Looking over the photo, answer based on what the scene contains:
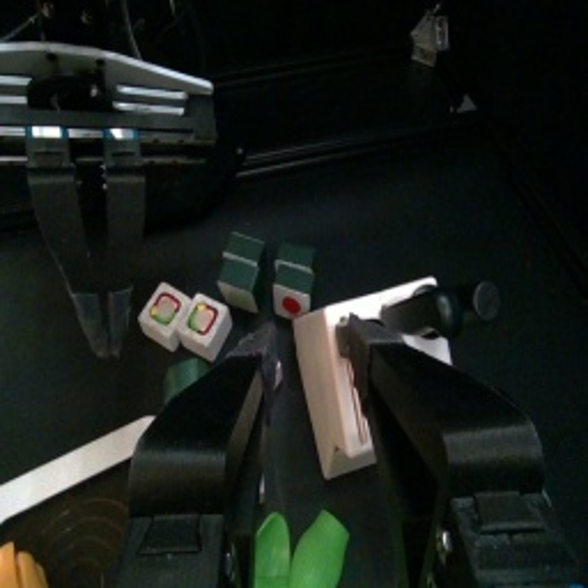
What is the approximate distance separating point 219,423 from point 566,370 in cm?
35.9

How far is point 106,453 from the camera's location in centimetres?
26.5

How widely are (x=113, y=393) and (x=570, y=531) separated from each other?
37.2 cm

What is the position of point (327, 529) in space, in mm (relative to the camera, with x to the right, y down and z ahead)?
(23, 128, 259)

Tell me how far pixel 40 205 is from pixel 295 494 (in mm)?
220

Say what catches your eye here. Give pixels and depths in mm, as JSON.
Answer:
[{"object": "table", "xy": [492, 207], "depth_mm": 427}, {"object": "small printed blocks", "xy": [184, 322], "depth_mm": 329}, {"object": "cleaver", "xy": [430, 313], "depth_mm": 156}]

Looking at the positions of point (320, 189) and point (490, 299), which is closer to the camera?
point (490, 299)

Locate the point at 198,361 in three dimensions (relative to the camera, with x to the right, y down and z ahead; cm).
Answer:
(-7.9, 4.3, 29.5)

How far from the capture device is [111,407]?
31.0cm

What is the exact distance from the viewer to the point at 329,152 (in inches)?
18.35

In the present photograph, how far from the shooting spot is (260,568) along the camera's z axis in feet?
0.82

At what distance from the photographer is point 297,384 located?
32.1 centimetres

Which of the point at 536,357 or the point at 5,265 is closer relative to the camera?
the point at 536,357

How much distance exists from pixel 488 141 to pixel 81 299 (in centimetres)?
50.4

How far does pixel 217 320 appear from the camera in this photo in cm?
32.9

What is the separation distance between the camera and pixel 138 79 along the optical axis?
0.644 feet

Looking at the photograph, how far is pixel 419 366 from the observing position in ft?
0.33

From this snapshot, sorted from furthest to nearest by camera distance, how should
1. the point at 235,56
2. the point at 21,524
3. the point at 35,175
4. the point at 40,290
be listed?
the point at 235,56 > the point at 40,290 > the point at 21,524 > the point at 35,175
